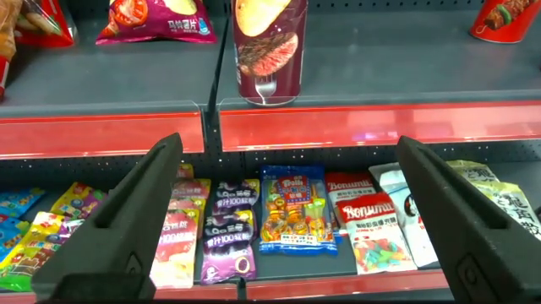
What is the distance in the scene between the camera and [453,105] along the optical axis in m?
0.278

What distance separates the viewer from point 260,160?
0.712 metres

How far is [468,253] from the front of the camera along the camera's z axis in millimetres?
78

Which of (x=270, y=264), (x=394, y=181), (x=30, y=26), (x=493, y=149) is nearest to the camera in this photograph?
(x=30, y=26)

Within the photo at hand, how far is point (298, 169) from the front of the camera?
2.328 feet

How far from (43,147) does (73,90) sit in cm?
6.7

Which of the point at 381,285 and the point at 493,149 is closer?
the point at 381,285

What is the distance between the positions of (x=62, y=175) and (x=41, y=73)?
1.650 ft

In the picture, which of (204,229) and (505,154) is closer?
(204,229)

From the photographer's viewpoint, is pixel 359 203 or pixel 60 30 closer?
pixel 60 30

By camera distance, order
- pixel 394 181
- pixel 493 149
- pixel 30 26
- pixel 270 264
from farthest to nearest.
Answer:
pixel 493 149, pixel 394 181, pixel 270 264, pixel 30 26

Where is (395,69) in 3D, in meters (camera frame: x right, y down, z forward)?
(0.150, -0.104, 0.332)

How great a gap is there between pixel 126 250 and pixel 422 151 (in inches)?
4.43

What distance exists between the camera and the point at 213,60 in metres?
0.351

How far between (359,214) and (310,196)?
0.380ft

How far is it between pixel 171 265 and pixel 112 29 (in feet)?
1.397

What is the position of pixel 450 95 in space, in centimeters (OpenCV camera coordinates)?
(18.6, -6.4, 28.5)

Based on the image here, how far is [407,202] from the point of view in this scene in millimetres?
629

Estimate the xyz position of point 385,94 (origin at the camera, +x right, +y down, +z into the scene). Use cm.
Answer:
(11.8, -6.4, 28.3)

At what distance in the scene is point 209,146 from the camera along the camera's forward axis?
0.929ft

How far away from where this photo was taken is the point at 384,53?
1.217 ft

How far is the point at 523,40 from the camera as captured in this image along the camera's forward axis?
0.402 meters

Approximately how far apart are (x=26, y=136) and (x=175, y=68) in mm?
164
